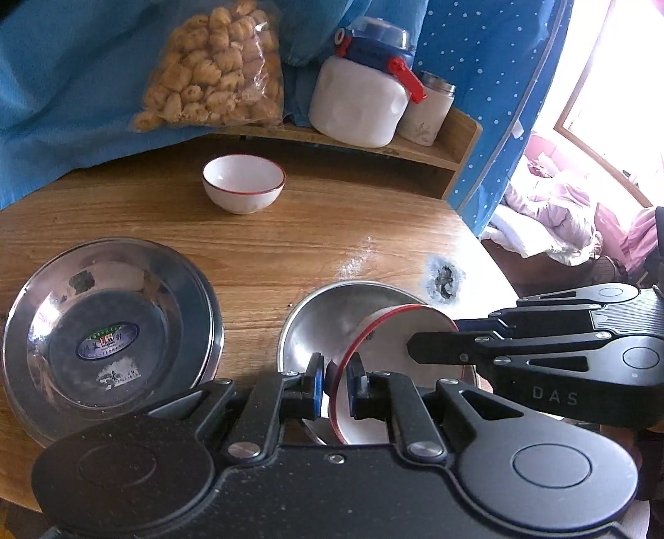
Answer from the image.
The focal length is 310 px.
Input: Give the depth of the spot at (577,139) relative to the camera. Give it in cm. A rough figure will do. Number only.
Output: 186
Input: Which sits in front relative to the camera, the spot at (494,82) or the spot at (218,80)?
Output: spot at (218,80)
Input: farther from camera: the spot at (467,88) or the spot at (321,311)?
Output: spot at (467,88)
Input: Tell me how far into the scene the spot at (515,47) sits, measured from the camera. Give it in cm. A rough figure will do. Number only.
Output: 34
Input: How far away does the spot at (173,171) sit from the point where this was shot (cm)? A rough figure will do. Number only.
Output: 34
